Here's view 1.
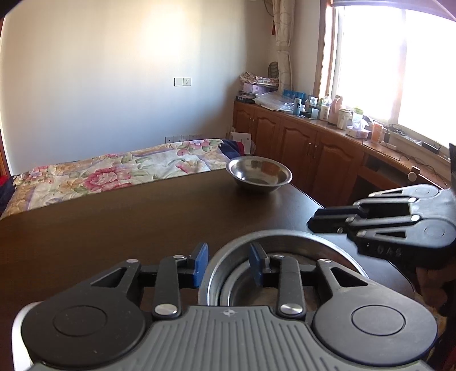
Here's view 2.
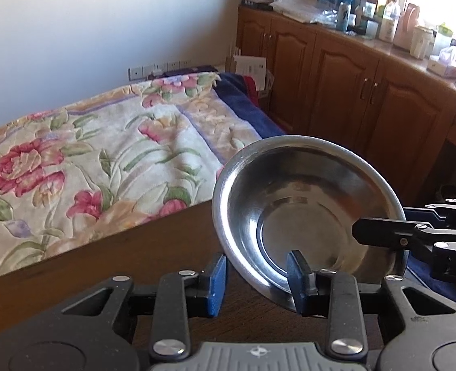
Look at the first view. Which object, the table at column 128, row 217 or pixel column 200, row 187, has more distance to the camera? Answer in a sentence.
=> From the camera's viewpoint, the farther of the table at column 128, row 217 and pixel column 200, row 187 is pixel column 200, row 187.
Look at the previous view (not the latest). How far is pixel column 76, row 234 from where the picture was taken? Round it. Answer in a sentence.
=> The z-distance from the camera to pixel column 76, row 234 is 26 centimetres.
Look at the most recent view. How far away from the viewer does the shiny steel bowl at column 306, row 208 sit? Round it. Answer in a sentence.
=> The photo places the shiny steel bowl at column 306, row 208 at a depth of 21 centimetres.
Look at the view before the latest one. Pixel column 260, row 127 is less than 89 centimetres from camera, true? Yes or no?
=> no
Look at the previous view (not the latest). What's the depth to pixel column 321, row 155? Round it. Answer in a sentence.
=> Pixel column 321, row 155 lies at roughly 132 centimetres from the camera.
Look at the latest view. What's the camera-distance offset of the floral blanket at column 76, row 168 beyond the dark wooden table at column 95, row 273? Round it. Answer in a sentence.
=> Taking the dark wooden table at column 95, row 273 as the reference, the floral blanket at column 76, row 168 is farther away by 53 centimetres.
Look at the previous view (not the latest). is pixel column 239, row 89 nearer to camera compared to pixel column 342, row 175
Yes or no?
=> no
